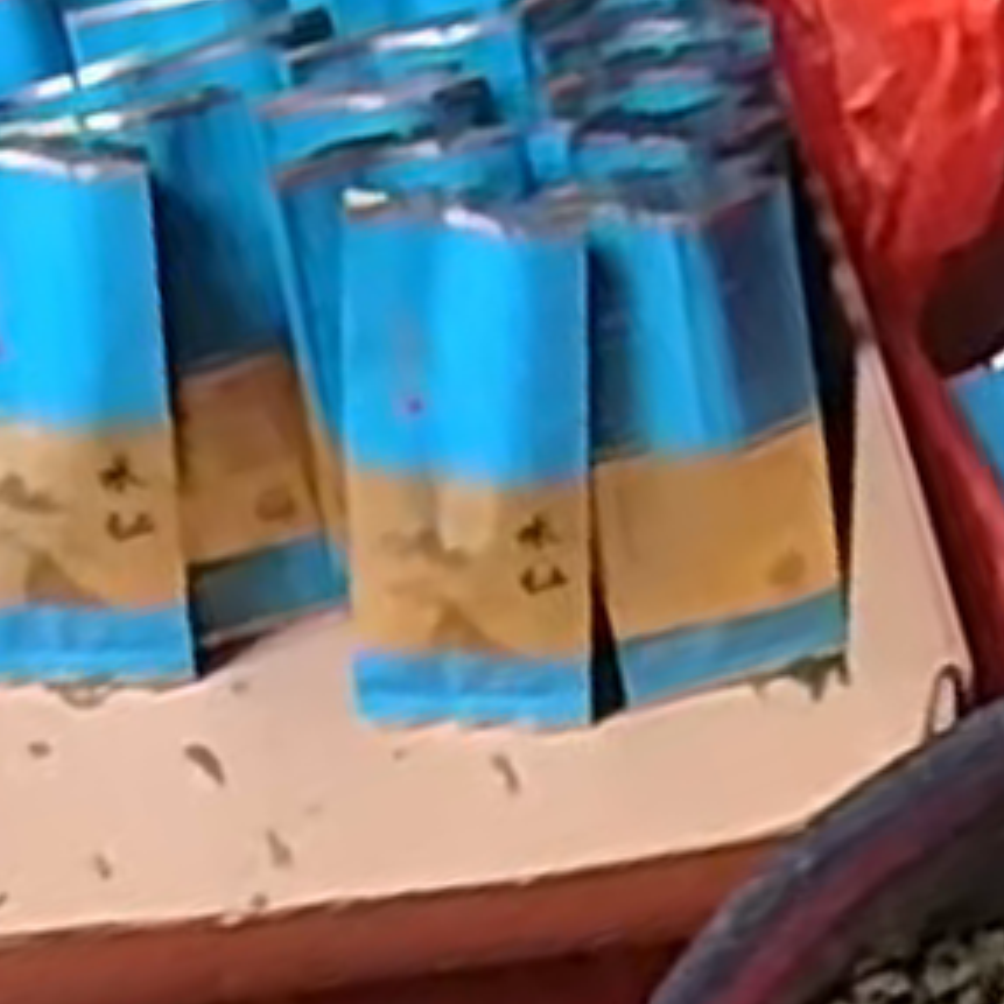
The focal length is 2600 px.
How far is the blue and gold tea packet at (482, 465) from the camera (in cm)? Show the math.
Endpoints: (462, 201), (472, 726)
True span ≈ 11.6 cm
Span in the image = √((472 - 462)² + (726 - 201)²) = 525 px
Depth = focal length × true span / span in the image = 2600 × 11.6 / 525 = 57.4 cm
